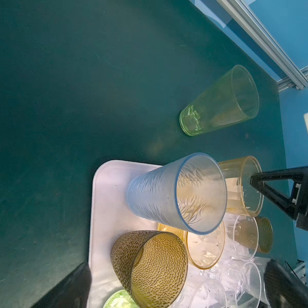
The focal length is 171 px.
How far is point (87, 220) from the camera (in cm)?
23.8
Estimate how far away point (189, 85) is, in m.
0.402
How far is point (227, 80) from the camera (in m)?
0.263
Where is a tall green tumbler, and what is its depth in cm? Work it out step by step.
Location: (219, 104)
Endpoints: (206, 89), (234, 124)
Apparent size = √((234 − 206)² + (124 − 89)²) = 45 px
Physical size ≈ 7.5 cm
Depth = focal length × physical size / apparent size = 171 × 7.5 / 45 = 28.5 cm
